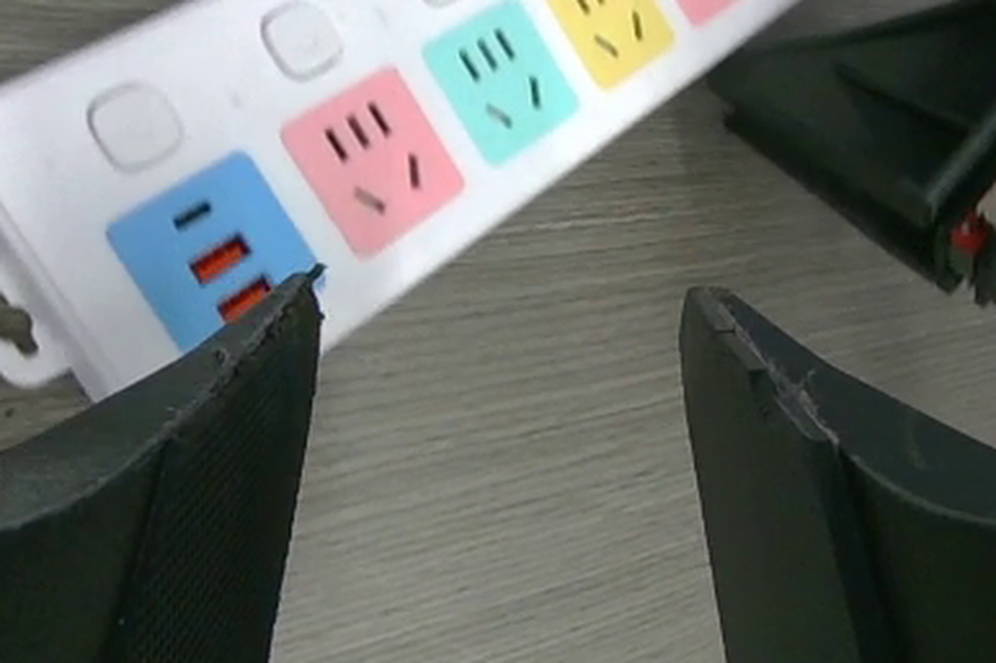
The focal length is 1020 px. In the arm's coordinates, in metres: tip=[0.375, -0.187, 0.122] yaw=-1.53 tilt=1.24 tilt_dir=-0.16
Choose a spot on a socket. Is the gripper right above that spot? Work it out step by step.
Socket: pixel (509, 91)
Spot straight below the gripper: (273, 384)
Error right in the image ≈ 0.043 m
Error up in the image ≈ 0.071 m
Image right, in the arm's axes = (cos(yaw), sin(yaw)) = (cos(-1.53), sin(-1.53)) = (0.041, -0.999)
Image up, in the arm's axes = (-sin(yaw), cos(yaw)) = (0.999, 0.041)
Move = error right × image right + error up × image up = 0.043 × (0.041, -0.999) + 0.071 × (0.999, 0.041) = (0.073, -0.040) m
Target = tip + move = (0.375, -0.187) + (0.073, -0.040) = (0.448, -0.227) m
Distance to move = √(0.073² + (-0.040)²) = 0.083 m
Lined up (within 0.02 m)? 0.083 ≥ 0.02, so no
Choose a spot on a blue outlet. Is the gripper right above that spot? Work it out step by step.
Blue outlet: pixel (210, 243)
Spot straight below the gripper: (273, 384)
Error right in the image ≈ -0.025 m
Error up in the image ≈ 0.024 m
Image right, in the arm's axes = (cos(yaw), sin(yaw)) = (cos(-1.53), sin(-1.53)) = (0.041, -0.999)
Image up, in the arm's axes = (-sin(yaw), cos(yaw)) = (0.999, 0.041)
Move = error right × image right + error up × image up = -0.025 × (0.041, -0.999) + 0.024 × (0.999, 0.041) = (0.023, 0.026) m
Target = tip + move = (0.375, -0.187) + (0.023, 0.026) = (0.398, -0.161) m
Distance to move = √(0.023² + 0.026²) = 0.035 m
Lined up (within 0.02 m)? 0.035 ≥ 0.02, so no
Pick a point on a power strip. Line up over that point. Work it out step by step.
Power strip: pixel (349, 109)
Spot straight below the gripper: (273, 384)
Error right in the image ≈ 0.002 m
Error up in the image ≈ 0.059 m
Image right, in the arm's axes = (cos(yaw), sin(yaw)) = (cos(-1.53), sin(-1.53)) = (0.041, -0.999)
Image up, in the arm's axes = (-sin(yaw), cos(yaw)) = (0.999, 0.041)
Move = error right × image right + error up × image up = 0.002 × (0.041, -0.999) + 0.059 × (0.999, 0.041) = (0.059, 0.000) m
Target = tip + move = (0.375, -0.187) + (0.059, 0.000) = (0.434, -0.187) m
Distance to move = √(0.059² + 0.000²) = 0.059 m
Lined up before moving (within 0.02 m)? 0.059 ≥ 0.02, so no
